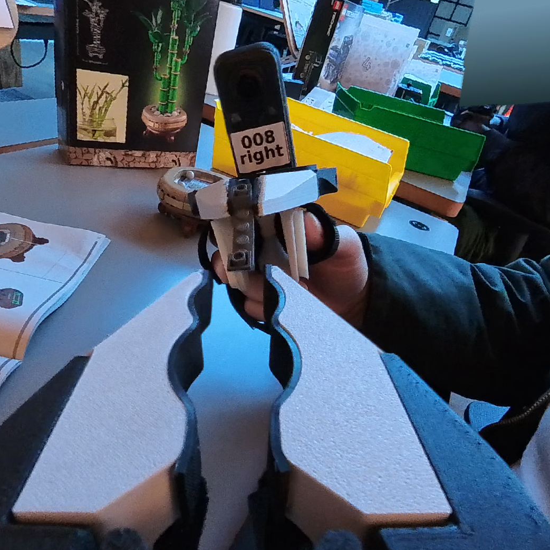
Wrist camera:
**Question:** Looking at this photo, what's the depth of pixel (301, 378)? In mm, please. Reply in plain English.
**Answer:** Its depth is about 88 mm.

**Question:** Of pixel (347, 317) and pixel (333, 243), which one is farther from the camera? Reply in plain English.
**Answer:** Pixel (347, 317) is further away.

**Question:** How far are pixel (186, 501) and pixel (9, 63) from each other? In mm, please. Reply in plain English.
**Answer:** It's about 3671 mm.

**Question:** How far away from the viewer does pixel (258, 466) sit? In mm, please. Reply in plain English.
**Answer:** I'd say 271 mm.

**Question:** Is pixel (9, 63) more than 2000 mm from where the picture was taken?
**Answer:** Yes

